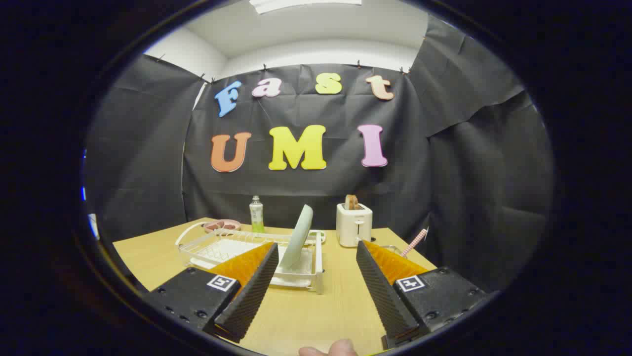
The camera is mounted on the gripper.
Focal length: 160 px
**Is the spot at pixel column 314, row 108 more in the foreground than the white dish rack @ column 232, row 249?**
no

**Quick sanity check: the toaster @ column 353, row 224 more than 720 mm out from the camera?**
no

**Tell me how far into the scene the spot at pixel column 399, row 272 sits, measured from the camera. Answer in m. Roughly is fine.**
approximately 0.08 m

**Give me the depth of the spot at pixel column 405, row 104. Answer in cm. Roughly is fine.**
approximately 93 cm

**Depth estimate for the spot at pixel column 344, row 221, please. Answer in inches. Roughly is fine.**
approximately 23 in

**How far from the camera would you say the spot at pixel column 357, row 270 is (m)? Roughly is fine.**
approximately 0.39 m

